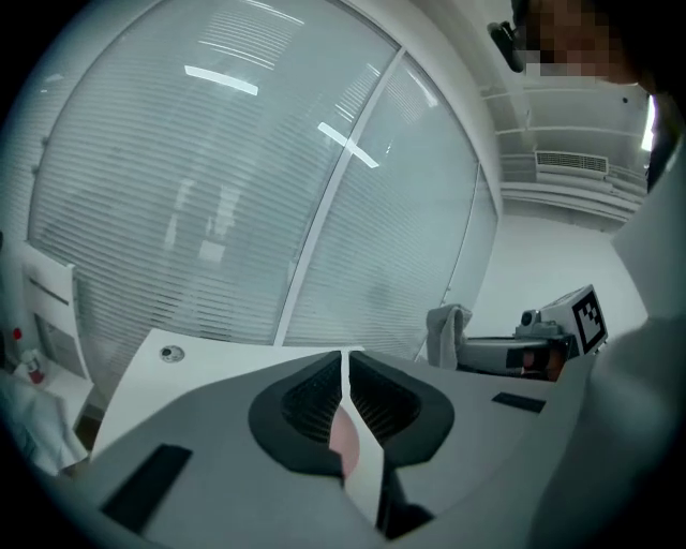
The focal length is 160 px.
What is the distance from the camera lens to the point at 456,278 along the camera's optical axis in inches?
42.44

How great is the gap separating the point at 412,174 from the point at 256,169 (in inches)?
24.50

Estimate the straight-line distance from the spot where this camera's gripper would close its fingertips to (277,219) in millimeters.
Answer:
419

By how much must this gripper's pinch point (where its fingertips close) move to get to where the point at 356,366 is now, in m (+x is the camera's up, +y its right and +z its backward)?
(-0.006, 0.000, 0.015)

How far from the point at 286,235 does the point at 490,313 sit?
214.5 cm

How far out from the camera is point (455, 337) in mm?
144

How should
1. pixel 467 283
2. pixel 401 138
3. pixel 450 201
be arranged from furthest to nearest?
1. pixel 467 283
2. pixel 450 201
3. pixel 401 138

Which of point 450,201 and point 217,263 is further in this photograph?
point 450,201

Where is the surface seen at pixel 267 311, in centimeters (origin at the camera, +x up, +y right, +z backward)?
(-12.1, -24.5, -48.2)

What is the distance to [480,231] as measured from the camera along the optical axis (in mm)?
1180

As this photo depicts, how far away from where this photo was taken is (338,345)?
664 mm

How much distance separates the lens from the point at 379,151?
518 mm

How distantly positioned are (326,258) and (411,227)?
1.425 ft

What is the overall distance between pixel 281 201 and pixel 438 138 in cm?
92.1

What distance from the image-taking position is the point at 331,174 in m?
0.455

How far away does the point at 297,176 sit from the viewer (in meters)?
0.410

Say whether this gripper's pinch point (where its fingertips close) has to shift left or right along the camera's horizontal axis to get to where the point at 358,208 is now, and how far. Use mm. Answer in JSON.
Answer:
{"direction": "right", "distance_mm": 43}

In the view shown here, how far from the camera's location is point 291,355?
47.5cm

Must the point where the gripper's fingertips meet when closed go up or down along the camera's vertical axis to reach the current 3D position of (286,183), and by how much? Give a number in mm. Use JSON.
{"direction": "up", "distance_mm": 304}

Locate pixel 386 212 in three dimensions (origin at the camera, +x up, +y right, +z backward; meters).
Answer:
(0.242, 0.168, -0.606)

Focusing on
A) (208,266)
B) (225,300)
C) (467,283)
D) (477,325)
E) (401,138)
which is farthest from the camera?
(477,325)

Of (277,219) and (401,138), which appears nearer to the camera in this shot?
(277,219)

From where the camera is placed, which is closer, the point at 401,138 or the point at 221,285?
the point at 221,285

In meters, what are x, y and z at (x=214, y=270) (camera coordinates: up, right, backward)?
(0.008, -0.349, -0.370)

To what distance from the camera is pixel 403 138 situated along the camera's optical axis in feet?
1.815

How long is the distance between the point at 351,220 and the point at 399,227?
0.806ft

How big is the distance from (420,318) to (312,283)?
0.775m
